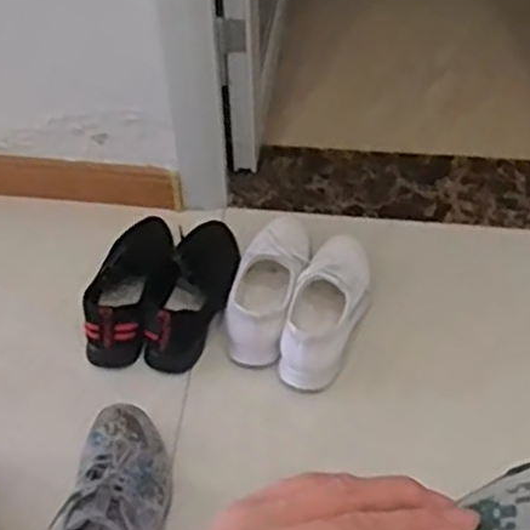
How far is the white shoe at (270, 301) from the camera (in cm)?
109.0
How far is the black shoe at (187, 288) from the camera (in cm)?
109.4
